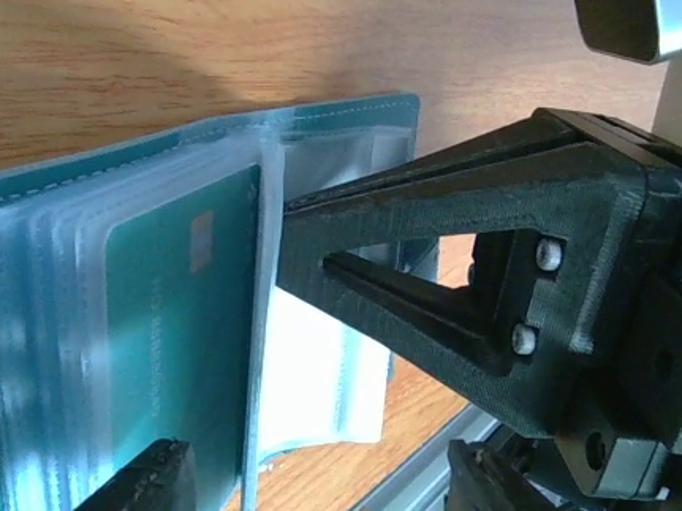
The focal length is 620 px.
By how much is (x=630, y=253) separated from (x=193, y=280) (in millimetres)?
87

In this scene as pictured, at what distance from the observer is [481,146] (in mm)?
154

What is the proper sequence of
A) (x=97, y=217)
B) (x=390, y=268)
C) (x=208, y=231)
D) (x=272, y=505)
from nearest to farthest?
1. (x=97, y=217)
2. (x=208, y=231)
3. (x=390, y=268)
4. (x=272, y=505)

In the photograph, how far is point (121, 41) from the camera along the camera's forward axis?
0.11m

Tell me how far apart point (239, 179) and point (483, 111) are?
14.7 centimetres

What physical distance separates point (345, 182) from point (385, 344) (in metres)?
0.04

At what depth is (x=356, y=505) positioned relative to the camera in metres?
0.28

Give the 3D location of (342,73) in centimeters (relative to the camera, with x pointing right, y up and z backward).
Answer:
(0.0, 4.8, -16.4)

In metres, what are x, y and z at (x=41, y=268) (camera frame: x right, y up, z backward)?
(-0.045, -0.002, -0.090)

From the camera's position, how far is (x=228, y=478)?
0.15 meters

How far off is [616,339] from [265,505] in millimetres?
126

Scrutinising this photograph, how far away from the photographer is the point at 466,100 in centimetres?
22.9

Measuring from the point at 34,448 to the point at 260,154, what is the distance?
70 millimetres

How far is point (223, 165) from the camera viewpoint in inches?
4.72

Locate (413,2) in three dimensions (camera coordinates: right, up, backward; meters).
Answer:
(0.021, 0.074, -0.181)

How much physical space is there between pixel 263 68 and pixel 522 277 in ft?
0.24

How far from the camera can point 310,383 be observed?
0.17m

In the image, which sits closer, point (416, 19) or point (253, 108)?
point (253, 108)

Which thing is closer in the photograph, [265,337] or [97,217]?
[97,217]

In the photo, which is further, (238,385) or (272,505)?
(272,505)

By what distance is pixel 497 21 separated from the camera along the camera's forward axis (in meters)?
0.23

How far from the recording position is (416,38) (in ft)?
0.62

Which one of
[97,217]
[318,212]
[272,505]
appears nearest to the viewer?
[97,217]
